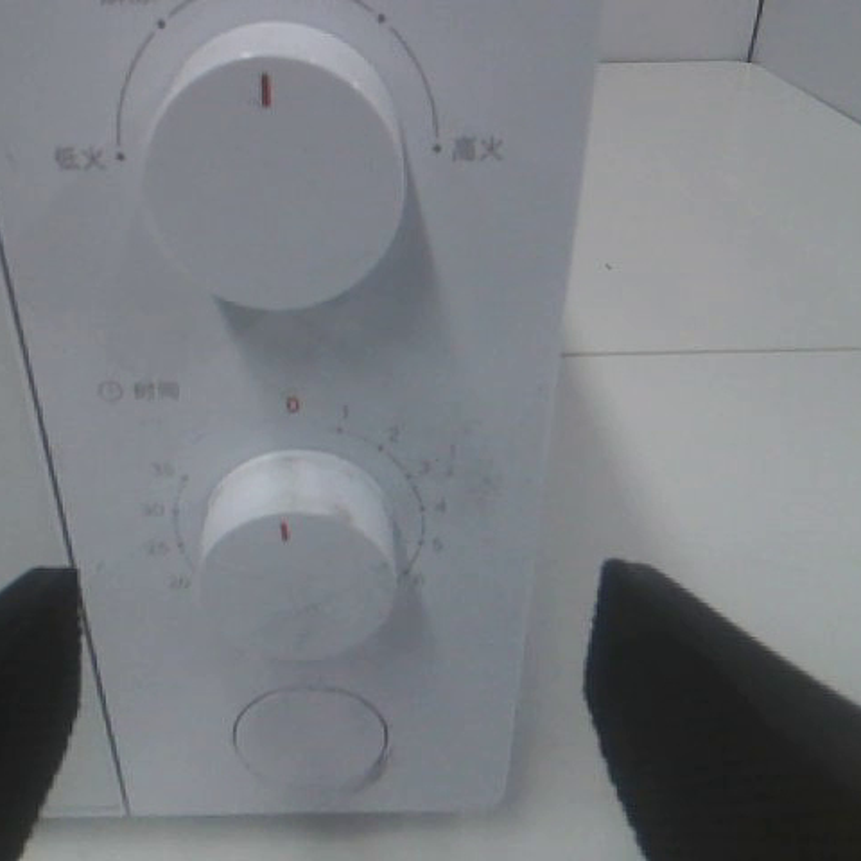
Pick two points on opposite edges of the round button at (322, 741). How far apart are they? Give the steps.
Real size ≈ 3.5 cm
Edge pixels: (234, 741), (386, 741)
Size in pixels = 386 − 234 = 152 px
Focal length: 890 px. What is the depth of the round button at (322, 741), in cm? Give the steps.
Depth = focal length × real size / size in pixels = 890 × 3.5 / 152 = 20.5 cm
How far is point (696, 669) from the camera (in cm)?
9.2
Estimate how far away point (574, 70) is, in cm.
13.0
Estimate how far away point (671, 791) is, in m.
0.098
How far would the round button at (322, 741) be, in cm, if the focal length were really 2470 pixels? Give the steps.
Depth = focal length × real size / size in pixels = 2470 × 3.5 / 152 = 56.9 cm
